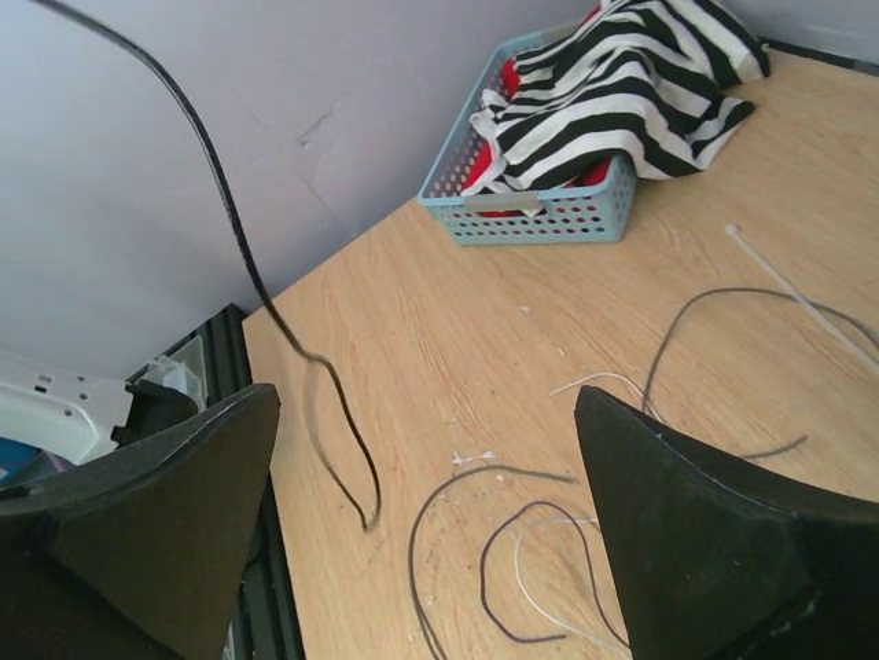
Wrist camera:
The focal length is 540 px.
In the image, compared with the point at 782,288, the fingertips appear lower.
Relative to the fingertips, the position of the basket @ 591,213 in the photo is higher.
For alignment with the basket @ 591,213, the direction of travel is right.
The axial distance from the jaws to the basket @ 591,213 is 32.4 centimetres.
